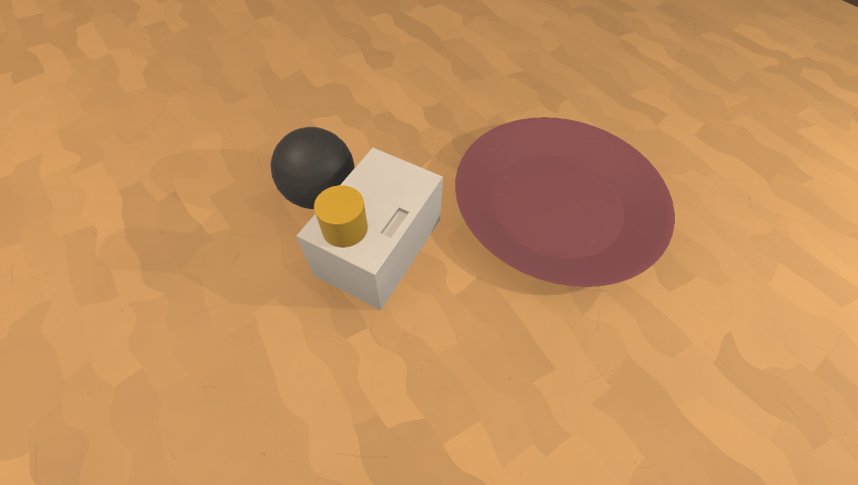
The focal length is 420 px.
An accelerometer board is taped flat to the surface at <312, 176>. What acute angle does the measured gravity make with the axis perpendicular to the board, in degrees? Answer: 53
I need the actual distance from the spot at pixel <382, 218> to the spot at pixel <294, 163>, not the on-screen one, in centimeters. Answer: 8.1
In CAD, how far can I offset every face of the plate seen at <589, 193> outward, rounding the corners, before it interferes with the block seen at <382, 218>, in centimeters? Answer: 1.4
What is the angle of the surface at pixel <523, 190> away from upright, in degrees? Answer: 90
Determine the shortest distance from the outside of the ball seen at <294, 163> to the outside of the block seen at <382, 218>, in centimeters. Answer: 0.9
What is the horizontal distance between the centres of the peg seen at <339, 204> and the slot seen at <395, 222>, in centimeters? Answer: 3.4
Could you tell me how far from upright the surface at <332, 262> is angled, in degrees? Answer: 0
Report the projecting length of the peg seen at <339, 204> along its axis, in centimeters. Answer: 2.6
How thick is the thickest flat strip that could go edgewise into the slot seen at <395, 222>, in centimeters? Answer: 0.8
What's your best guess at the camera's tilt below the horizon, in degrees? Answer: 57
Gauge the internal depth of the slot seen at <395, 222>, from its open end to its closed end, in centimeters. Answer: 0.4
